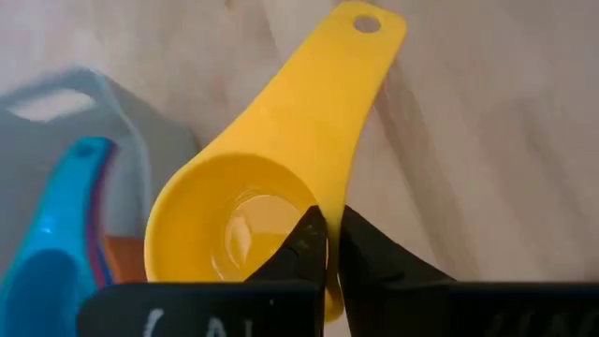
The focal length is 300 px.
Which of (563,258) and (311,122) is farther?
(563,258)

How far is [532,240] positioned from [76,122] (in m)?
0.282

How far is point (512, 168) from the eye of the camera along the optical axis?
15.8cm

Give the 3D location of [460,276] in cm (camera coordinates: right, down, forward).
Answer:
(8.3, 5.5, 15.8)

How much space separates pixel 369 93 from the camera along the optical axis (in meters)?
0.119

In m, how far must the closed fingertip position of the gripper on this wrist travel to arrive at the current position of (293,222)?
0.017

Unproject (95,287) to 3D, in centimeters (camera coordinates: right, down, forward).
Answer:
(-10.5, 5.9, 15.3)

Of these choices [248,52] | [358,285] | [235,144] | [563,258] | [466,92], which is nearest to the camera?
[358,285]

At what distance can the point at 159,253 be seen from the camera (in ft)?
0.347

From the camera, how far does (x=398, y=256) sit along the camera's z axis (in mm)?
69

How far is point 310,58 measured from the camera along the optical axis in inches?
4.95

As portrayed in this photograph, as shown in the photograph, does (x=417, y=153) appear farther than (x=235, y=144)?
Yes

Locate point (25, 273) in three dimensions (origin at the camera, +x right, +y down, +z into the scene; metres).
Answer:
(-0.149, 0.055, 0.162)

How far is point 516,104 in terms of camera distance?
162 mm

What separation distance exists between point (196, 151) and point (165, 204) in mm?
121

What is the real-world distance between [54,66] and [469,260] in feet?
1.227

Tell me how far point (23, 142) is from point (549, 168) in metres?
0.330

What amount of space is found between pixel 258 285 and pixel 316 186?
6.3 cm

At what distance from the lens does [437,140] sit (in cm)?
17.1

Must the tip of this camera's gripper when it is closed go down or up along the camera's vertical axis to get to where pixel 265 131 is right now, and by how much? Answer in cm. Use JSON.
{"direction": "up", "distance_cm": 3.3}

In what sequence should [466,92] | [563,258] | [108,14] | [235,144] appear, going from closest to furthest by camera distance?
[235,144], [563,258], [466,92], [108,14]

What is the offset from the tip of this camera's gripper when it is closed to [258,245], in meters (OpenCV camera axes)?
(-0.028, 0.011, 0.013)

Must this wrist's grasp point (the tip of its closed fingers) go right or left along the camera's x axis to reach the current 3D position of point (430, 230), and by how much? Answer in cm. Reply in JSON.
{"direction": "right", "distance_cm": 6.0}

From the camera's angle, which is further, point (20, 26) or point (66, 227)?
point (20, 26)

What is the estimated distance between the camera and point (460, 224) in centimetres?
16.2

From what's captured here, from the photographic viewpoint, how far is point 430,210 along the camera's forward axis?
0.167 metres

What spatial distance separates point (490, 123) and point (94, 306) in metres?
0.186
